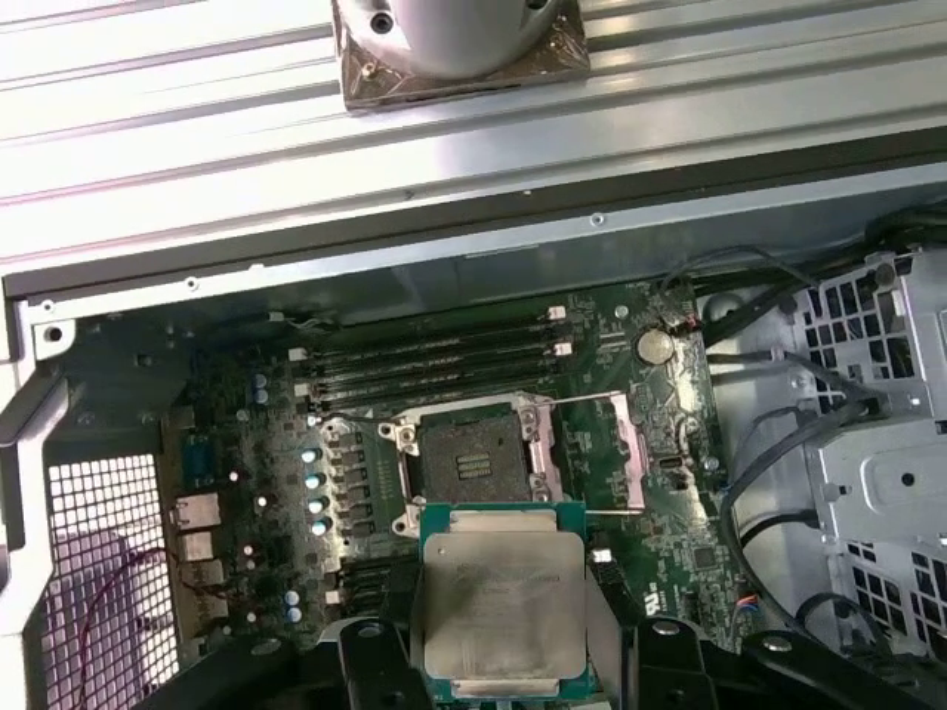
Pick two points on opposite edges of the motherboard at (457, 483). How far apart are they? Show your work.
True span ≈ 30.1 cm
Endpoints: (177, 508), (723, 461)
Span in pixels = √((723 - 177)² + (508 - 461)²) = 548 px
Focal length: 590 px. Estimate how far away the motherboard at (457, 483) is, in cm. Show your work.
Distance = focal length × true span / span in pixels = 590 × 30.1 / 548 = 32.4 cm
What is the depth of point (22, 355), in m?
0.20
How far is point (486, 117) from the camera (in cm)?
37.7
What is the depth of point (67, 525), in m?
0.24
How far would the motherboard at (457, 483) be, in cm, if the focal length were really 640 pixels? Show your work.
Distance = focal length × true span / span in pixels = 640 × 30.1 / 548 = 35.2 cm
